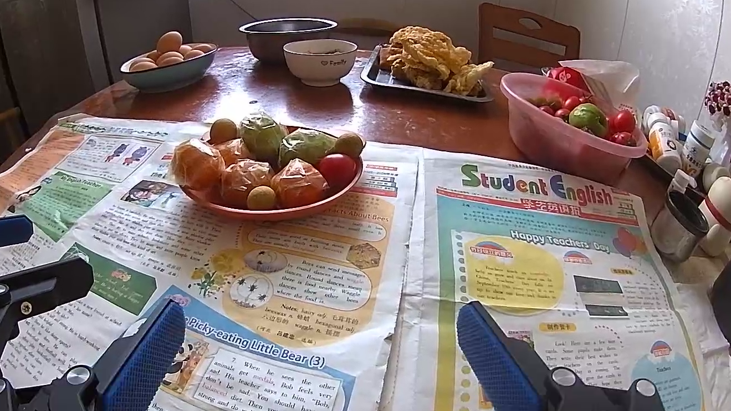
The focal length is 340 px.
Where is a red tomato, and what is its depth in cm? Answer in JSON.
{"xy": [338, 168], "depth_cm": 26.2}
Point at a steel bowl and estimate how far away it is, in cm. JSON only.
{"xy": [267, 36], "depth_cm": 53.5}
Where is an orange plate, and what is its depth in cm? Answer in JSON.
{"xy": [289, 213], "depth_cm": 23.4}
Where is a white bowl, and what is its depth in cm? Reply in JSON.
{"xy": [319, 63], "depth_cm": 45.6}
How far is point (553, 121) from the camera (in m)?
0.27
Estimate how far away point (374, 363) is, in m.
0.17
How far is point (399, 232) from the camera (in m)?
0.25
